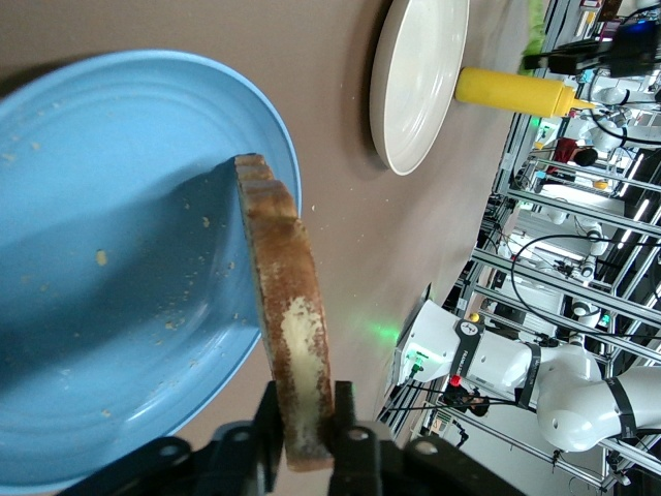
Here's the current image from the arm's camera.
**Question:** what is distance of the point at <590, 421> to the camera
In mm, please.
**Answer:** 710 millimetres

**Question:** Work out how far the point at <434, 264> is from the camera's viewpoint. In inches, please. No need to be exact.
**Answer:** 36 inches

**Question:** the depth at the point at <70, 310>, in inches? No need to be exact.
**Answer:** 7 inches

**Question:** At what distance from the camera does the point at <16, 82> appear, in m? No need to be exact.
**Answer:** 0.13 metres

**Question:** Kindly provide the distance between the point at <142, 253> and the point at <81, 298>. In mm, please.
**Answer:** 32 millimetres

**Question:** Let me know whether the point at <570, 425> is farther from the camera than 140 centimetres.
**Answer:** no

